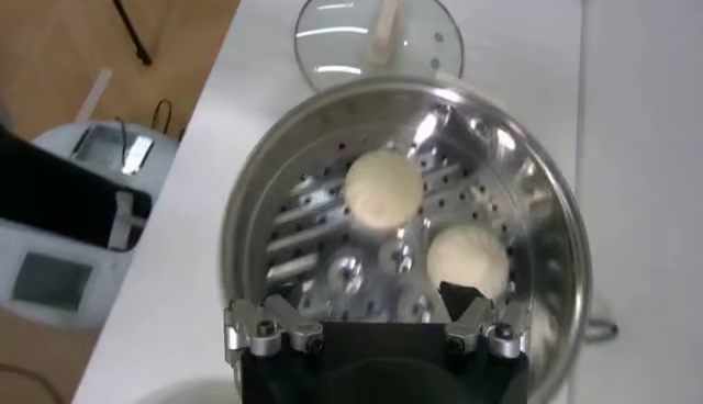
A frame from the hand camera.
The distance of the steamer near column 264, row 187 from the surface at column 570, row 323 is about 28.3 cm.
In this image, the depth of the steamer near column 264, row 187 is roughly 33.6 cm.
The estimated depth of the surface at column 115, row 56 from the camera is 136.9 cm.
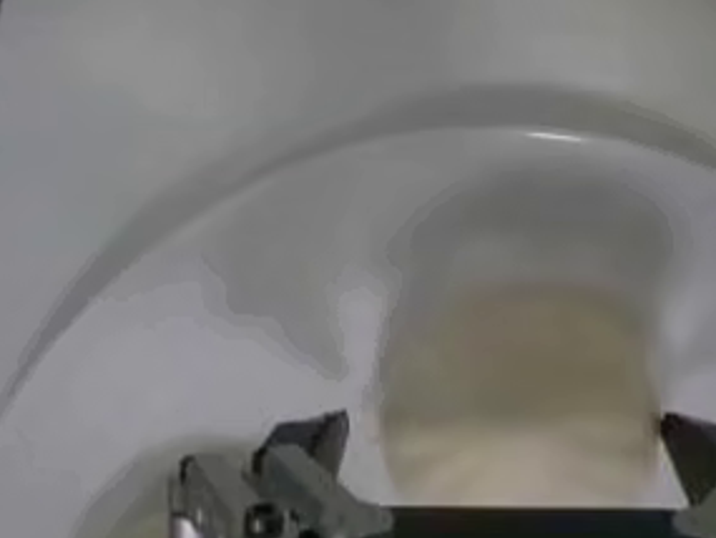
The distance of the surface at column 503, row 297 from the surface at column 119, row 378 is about 11.5 cm.
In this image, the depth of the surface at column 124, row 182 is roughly 27.6 cm.
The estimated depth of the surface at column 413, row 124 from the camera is 27.0 cm.
